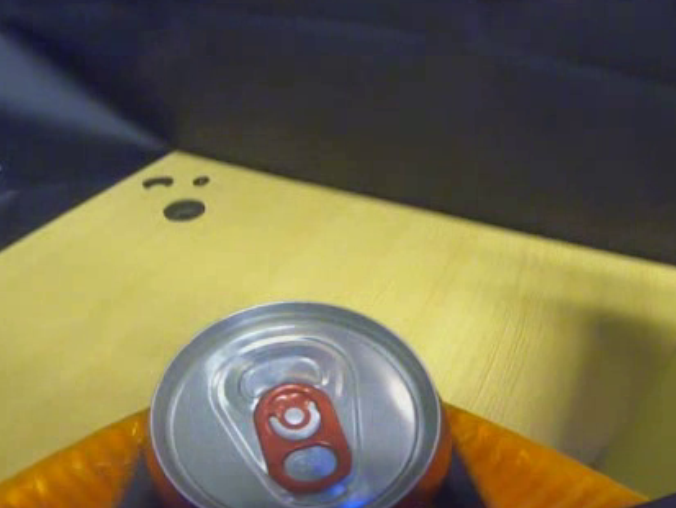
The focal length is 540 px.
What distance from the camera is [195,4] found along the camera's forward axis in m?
0.493

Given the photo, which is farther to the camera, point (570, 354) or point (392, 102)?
point (392, 102)

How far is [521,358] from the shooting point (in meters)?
0.446

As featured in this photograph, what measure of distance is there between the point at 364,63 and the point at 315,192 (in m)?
0.248

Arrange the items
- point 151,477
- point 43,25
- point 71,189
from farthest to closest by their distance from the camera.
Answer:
point 71,189
point 43,25
point 151,477

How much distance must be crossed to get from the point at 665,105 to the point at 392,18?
0.260 m

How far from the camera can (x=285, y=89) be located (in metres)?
0.557

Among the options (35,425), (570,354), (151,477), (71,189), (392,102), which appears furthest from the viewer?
(71,189)

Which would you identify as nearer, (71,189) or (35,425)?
(35,425)

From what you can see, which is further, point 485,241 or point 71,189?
point 71,189

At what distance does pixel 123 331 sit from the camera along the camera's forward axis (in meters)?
0.476

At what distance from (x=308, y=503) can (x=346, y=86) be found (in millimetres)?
497

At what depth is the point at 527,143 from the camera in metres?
0.480

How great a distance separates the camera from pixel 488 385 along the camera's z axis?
42.4 centimetres

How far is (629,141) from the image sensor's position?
42.4 centimetres

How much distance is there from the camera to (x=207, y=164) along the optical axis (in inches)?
30.38

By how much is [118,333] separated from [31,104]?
0.485 metres

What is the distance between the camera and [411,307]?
508 millimetres

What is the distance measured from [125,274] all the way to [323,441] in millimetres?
512

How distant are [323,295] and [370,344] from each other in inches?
16.54

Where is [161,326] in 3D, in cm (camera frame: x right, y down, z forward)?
(-16.8, 8.3, 48.5)

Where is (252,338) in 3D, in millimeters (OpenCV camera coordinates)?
(-17, 19, 104)

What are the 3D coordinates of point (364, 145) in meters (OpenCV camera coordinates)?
(0.031, -0.138, 0.581)
